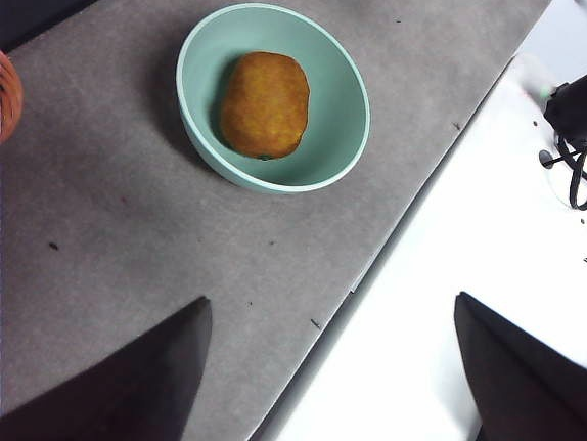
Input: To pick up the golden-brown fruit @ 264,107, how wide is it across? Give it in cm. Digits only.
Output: 5.2
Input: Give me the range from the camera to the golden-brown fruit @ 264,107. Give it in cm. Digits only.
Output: 27.9
